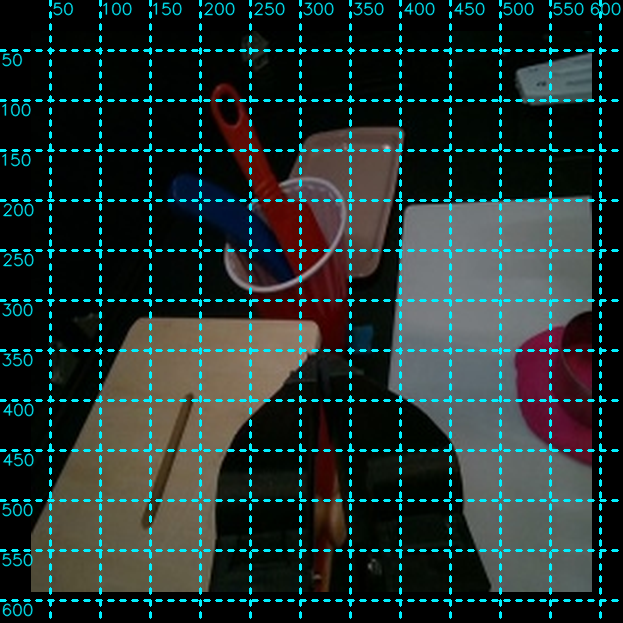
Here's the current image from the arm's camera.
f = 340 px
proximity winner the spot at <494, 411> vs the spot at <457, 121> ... spot at <494, 411>
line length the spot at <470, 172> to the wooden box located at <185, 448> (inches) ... 14.9
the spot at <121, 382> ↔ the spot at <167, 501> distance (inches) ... 3.3
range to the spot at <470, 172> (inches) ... 15.8
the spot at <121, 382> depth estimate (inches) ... 9.0
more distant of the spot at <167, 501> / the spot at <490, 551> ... spot at <490, 551>
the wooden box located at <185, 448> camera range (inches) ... 7.5
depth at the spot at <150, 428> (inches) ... 8.0
